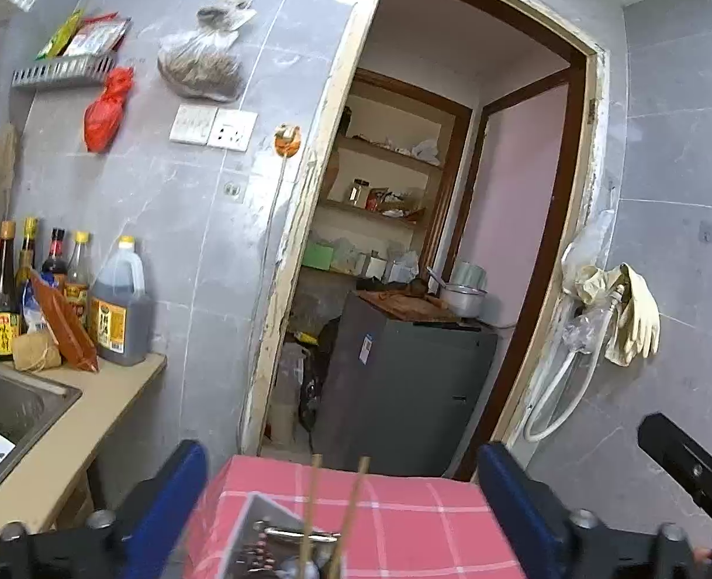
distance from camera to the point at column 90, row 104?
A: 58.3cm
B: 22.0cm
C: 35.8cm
A
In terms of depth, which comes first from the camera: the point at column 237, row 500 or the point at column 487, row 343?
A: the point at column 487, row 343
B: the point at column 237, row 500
B
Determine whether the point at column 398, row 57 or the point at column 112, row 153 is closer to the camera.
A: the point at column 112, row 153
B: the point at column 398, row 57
A
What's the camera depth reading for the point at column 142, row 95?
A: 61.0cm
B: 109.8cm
A
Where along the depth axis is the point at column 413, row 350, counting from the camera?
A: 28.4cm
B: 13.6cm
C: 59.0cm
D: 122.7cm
D
